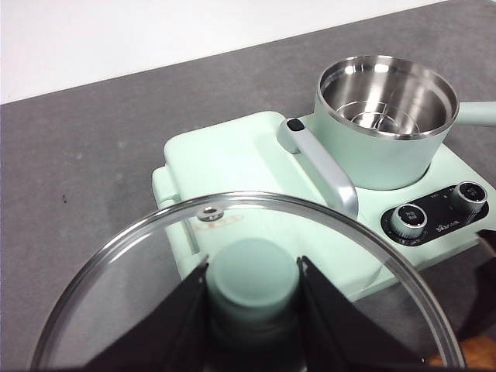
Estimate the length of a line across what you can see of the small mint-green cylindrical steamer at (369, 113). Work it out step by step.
Actual size ≈ 15.7 cm
Edges: (318, 84), (435, 152)
Apparent size = √((435 - 318)² + (152 - 84)²) = 135 px
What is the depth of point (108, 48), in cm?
64.7
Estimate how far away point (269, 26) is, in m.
0.75
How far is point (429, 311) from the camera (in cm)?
14.8
